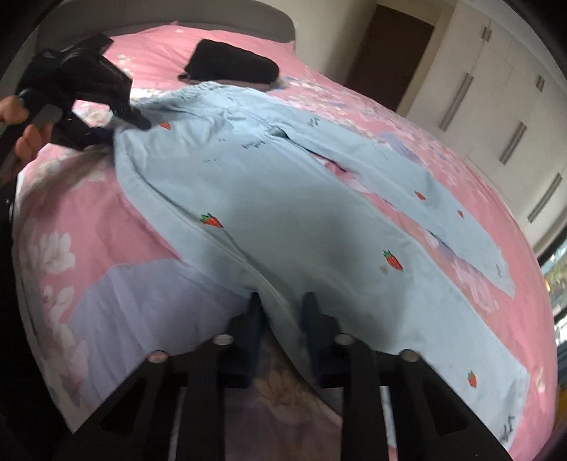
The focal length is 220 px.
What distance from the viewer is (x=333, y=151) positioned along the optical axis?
9.70 inches

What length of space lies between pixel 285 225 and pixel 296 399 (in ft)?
0.38

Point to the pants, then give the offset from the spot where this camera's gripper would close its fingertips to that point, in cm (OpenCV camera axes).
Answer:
(284,220), offset (0.0, -5.3, 3.3)

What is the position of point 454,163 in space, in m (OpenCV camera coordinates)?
(0.716, -0.330, 0.657)

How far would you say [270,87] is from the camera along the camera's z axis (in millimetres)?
491

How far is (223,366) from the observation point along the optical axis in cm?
6.5

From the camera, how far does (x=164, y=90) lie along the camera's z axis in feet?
1.11

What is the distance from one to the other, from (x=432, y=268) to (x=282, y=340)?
0.17m

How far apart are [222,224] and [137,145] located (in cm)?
13.8

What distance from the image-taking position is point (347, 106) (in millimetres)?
539

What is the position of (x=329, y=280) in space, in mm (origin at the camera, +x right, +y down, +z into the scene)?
(29, 24, 136)

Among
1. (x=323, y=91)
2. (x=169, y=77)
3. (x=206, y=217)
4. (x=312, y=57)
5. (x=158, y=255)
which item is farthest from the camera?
(x=312, y=57)

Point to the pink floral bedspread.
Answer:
(89,220)

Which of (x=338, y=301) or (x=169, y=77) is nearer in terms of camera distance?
(x=338, y=301)

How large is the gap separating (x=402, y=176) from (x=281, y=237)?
237 mm

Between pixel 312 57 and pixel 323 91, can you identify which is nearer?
pixel 323 91

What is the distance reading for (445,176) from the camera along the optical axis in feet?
1.40

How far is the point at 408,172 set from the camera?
0.29m

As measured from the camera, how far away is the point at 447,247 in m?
0.23
